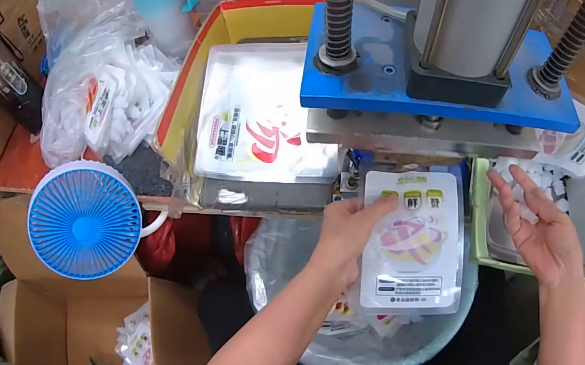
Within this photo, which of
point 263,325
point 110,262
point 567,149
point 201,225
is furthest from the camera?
point 201,225

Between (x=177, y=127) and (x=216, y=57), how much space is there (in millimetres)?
136

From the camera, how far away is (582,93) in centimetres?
29.8

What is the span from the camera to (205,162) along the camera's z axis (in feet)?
1.50

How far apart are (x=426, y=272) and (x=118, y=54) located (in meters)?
0.59

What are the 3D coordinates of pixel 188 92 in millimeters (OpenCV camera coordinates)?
(-157, -132, 498)

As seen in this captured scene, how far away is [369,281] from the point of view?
376 millimetres

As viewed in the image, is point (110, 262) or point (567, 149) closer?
point (567, 149)

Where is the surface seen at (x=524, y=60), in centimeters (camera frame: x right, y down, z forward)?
(20.3, -11.4, 25.2)

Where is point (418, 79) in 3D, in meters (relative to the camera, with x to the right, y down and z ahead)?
(0.085, -0.073, 0.227)

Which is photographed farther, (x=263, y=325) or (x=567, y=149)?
(x=567, y=149)

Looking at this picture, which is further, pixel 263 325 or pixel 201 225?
pixel 201 225

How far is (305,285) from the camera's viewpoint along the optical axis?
327 millimetres

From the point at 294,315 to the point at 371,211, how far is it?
13.8 cm

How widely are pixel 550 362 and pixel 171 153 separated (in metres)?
0.53

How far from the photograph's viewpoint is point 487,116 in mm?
238

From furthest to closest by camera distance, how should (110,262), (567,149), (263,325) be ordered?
(110,262)
(567,149)
(263,325)

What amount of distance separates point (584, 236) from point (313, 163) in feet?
1.33

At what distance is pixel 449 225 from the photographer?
0.38m

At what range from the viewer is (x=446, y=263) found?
14.57 inches

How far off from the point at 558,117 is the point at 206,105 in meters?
0.43

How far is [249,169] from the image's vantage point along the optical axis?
462mm

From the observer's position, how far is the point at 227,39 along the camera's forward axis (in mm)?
606
